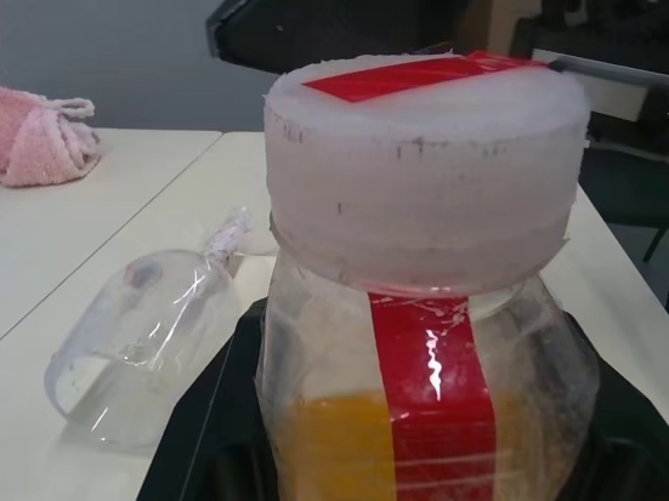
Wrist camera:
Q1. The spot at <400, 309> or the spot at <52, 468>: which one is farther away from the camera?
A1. spot at <52, 468>

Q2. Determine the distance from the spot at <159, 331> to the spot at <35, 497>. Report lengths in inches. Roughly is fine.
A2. 3

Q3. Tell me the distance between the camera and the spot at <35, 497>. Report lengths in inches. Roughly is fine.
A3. 8

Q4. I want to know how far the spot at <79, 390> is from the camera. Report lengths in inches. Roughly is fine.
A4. 9

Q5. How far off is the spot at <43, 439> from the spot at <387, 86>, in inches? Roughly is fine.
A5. 10

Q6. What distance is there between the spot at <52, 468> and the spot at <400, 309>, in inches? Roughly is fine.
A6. 9

